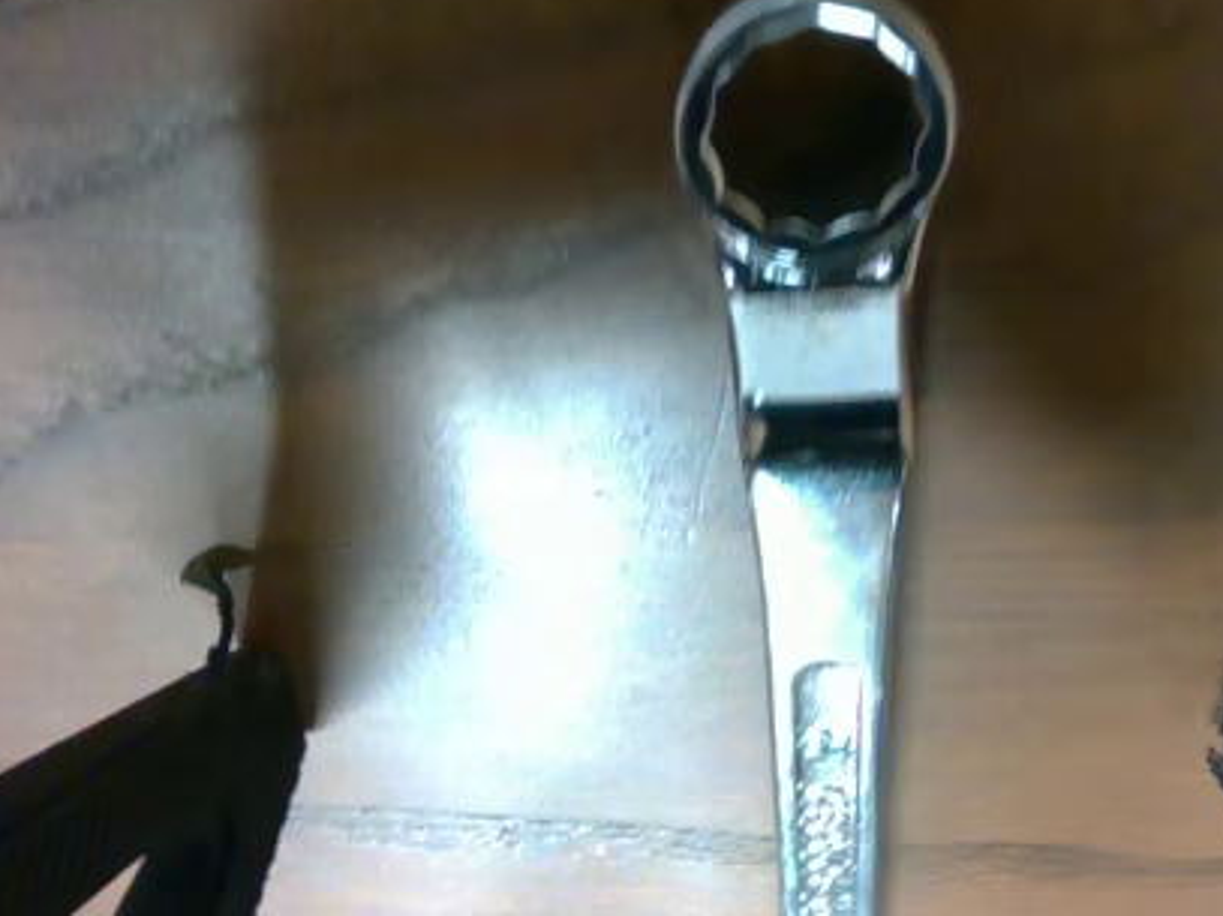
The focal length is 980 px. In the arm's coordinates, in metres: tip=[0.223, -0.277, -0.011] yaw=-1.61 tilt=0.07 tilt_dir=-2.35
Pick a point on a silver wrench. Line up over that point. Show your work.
Silver wrench: at (815, 166)
Going straight down, the gripper lands at: (749, 729)
Error right in the picture ≈ 0.005 m
Error up in the picture ≈ 0.056 m
Picture right, in the arm's axes = (cos(yaw), sin(yaw)) = (cos(-1.61), sin(-1.61)) = (-0.039, -0.999)
Picture up, in the arm's axes = (-sin(yaw), cos(yaw)) = (0.999, -0.039)
Move = error right × picture right + error up × picture up = 0.005 × (-0.039, -0.999) + 0.056 × (0.999, -0.039) = (0.056, -0.007) m
Goal = tip + move = (0.223, -0.277) + (0.056, -0.007) = (0.279, -0.284) m
Length of the move = √(0.056² + (-0.007)²) = 0.056 m
Already lined up (within 0.02 m)? 0.056 ≥ 0.02, so no
